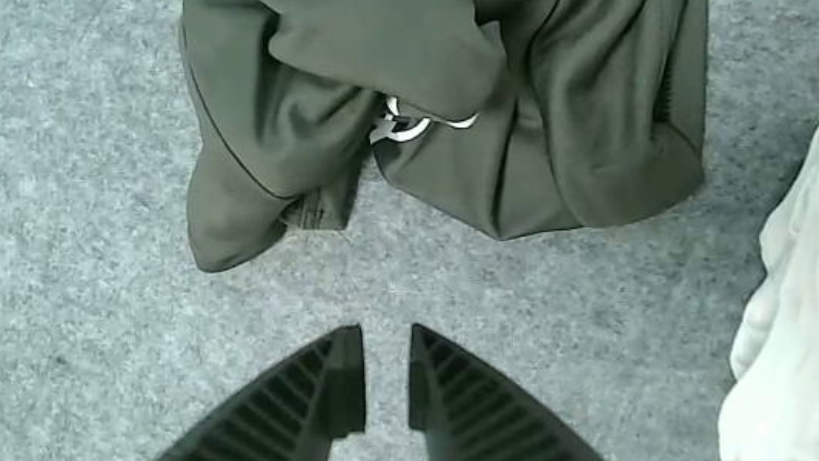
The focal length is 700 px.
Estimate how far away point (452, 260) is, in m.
0.232
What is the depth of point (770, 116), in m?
0.217
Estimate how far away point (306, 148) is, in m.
0.198
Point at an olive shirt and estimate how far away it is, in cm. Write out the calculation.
Pixel: (538, 20)
Edges: (185, 63), (706, 63)
Span in pixels = 706 - 185 = 521 px
Physical span ~ 15.7 cm
Depth = focal length * physical span / span in pixels = 700 * 15.7 / 521 = 21.1 cm
